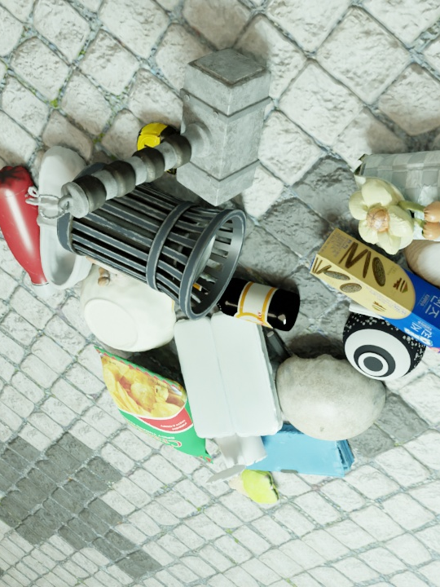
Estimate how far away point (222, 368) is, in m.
1.197
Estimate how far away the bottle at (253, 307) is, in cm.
113.3
